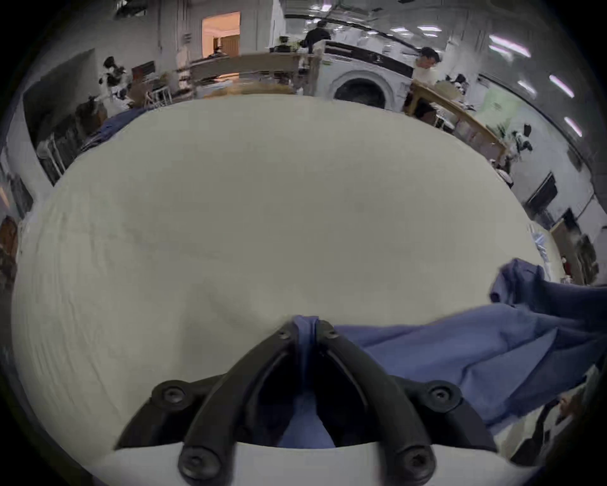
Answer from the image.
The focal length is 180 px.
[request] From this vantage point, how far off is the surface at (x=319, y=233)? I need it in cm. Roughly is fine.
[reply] about 16 cm
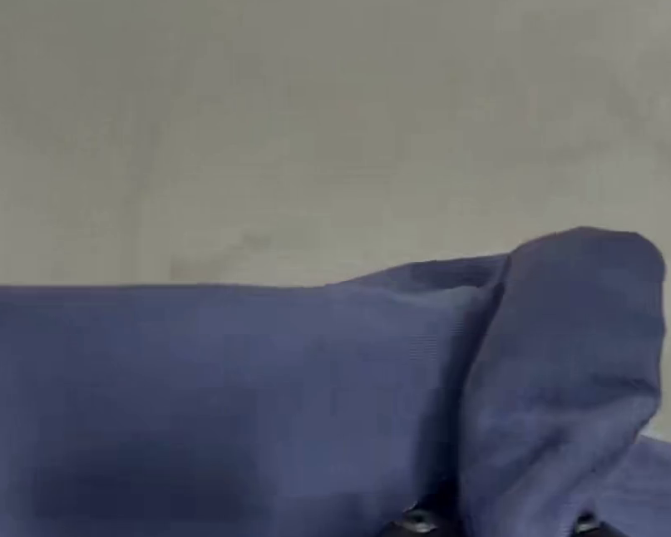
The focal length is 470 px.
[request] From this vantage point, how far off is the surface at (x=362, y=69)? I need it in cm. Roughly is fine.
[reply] about 18 cm
